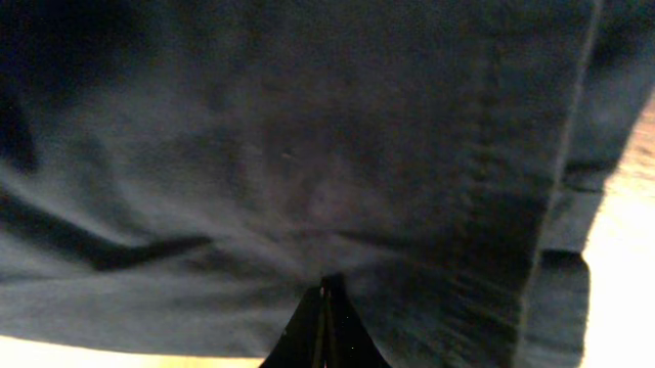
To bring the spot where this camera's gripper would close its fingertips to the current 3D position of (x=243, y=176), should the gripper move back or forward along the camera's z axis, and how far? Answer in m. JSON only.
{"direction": "forward", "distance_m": 0.020}

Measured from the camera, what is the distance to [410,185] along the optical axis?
10.8cm

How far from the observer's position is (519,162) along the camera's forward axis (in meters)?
0.10

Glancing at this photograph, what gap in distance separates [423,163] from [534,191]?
0.03 metres

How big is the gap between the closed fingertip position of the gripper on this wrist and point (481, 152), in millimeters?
65

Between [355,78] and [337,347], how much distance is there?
6.9cm

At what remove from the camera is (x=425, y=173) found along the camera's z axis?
4.19 inches

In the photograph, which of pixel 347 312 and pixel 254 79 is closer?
pixel 347 312

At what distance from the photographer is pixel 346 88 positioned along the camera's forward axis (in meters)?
0.10

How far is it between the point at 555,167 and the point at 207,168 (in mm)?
109

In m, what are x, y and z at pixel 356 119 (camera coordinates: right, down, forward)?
(0.010, -0.019, 0.100)

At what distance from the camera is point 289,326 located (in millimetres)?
69

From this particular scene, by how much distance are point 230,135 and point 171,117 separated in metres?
0.02

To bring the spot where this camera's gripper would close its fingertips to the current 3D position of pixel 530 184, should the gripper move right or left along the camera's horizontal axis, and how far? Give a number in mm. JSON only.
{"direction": "right", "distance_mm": 61}

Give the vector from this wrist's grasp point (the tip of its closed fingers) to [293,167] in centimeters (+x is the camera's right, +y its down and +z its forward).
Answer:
(-1.0, -4.0, 1.6)

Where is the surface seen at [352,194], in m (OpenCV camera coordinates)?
(0.009, 0.004, 0.110)

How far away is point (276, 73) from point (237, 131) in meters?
0.02

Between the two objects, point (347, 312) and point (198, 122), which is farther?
point (198, 122)

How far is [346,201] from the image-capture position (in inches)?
4.39

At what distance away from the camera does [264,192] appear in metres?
0.12

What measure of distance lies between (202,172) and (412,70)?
7.8 cm

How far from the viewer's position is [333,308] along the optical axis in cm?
7.8

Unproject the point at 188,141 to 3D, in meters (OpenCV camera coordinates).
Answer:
(-0.047, -0.014, 0.114)

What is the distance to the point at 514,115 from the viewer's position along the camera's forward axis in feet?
0.31

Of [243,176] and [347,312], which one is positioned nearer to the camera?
[347,312]
